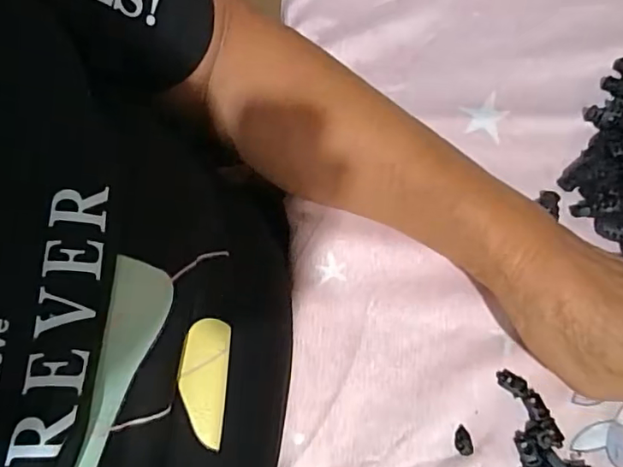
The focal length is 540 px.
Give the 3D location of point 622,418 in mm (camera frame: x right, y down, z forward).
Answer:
(175, 104, 302)

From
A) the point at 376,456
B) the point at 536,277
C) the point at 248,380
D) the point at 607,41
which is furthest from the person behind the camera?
the point at 607,41

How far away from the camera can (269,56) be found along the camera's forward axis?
30.2cm

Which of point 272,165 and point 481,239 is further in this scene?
point 272,165

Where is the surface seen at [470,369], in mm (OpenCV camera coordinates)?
(91, 78, 308)

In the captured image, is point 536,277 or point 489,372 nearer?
point 536,277

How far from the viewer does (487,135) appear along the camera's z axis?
36.2 centimetres

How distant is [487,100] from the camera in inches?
14.64

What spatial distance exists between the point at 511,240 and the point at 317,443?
0.148 m

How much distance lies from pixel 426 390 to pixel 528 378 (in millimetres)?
59

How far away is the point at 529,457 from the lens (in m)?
0.289

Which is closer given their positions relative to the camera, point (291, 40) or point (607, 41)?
point (291, 40)

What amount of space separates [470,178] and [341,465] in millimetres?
168

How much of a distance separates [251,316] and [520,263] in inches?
6.29

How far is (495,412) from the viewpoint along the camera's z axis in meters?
0.302

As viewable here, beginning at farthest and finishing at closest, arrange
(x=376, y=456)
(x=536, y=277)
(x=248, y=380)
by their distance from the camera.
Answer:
(x=248, y=380), (x=376, y=456), (x=536, y=277)

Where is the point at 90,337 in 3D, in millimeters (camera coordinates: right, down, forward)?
(-74, 35, 180)

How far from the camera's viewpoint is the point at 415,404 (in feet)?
0.984

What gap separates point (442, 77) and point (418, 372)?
0.667 ft

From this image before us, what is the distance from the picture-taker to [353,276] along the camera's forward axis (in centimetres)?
32.5

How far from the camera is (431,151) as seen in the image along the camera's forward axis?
11.45 inches

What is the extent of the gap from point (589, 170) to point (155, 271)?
275mm

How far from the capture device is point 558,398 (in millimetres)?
303
